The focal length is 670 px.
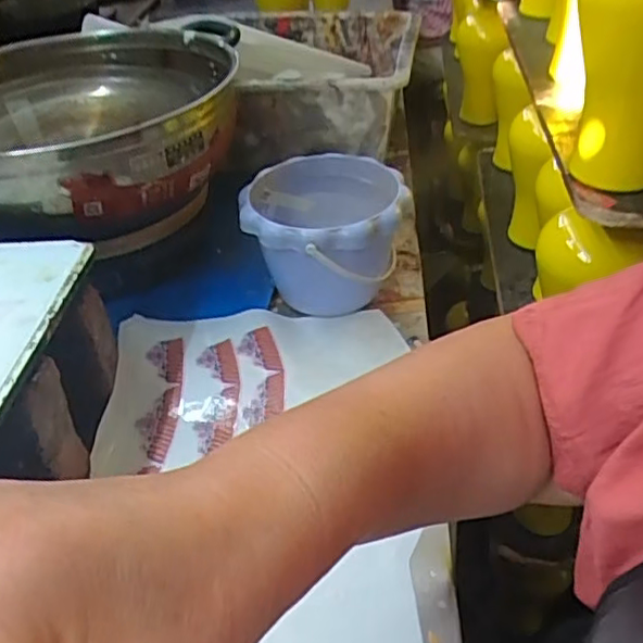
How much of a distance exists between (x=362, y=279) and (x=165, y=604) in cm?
47.9

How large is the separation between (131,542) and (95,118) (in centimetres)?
64.1

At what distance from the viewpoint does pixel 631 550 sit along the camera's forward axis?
0.288 m

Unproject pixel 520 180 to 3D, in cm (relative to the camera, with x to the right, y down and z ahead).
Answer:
(24.1, -17.0, 81.6)

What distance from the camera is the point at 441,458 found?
10.36 inches

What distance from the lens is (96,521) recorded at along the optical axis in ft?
0.511

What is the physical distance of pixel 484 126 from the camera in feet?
4.353

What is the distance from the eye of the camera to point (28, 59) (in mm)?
859

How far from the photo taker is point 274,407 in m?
0.572

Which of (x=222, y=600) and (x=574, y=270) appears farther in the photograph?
(x=574, y=270)

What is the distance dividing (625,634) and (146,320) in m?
0.510

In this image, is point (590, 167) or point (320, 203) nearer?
point (590, 167)

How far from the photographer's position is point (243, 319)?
0.654 m

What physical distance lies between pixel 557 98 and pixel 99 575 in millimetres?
656

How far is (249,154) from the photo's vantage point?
959mm

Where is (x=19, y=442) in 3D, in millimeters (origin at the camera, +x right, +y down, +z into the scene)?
(-203, 81, 454)

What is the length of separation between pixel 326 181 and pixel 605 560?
1.594ft

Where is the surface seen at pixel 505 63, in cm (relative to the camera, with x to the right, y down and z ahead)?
(25.9, -36.3, 95.1)

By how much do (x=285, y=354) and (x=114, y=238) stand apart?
19.7cm

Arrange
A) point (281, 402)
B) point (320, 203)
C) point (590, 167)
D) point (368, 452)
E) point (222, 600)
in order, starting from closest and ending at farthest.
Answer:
point (222, 600) → point (368, 452) → point (590, 167) → point (281, 402) → point (320, 203)

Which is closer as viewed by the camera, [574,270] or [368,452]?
[368,452]

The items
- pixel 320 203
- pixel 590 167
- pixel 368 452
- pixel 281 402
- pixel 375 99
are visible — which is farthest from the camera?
pixel 375 99

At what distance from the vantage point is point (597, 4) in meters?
0.434
